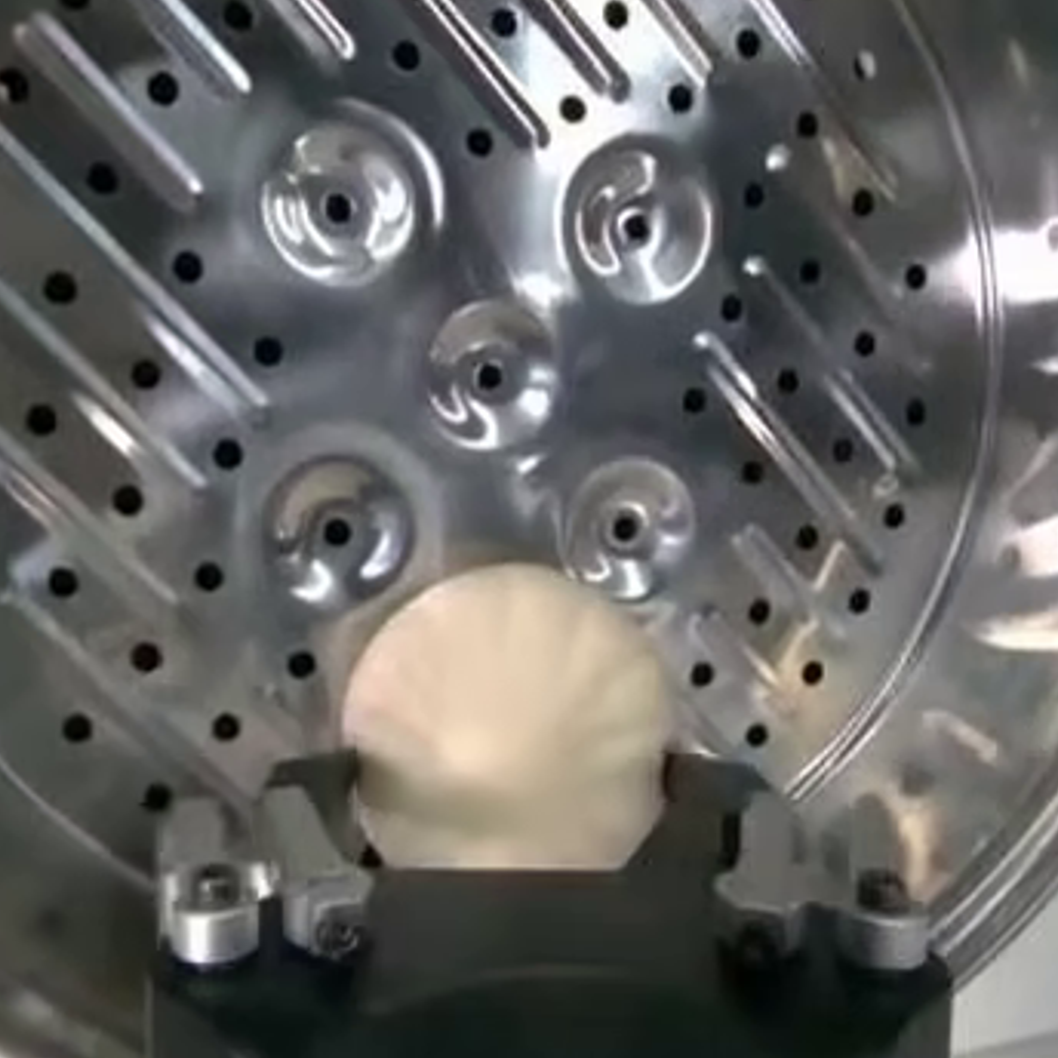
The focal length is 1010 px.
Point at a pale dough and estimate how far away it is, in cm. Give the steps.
Pixel: (505, 687)
Opposite edges: (342, 718), (668, 718)
Size in the image = 668 − 342 = 326 px
Real size ≈ 7.7 cm
Depth = focal length × real size / size in the image = 1010 × 7.7 / 326 = 23.9 cm
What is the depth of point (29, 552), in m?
0.218
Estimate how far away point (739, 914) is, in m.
0.148
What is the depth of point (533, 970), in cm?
13.9
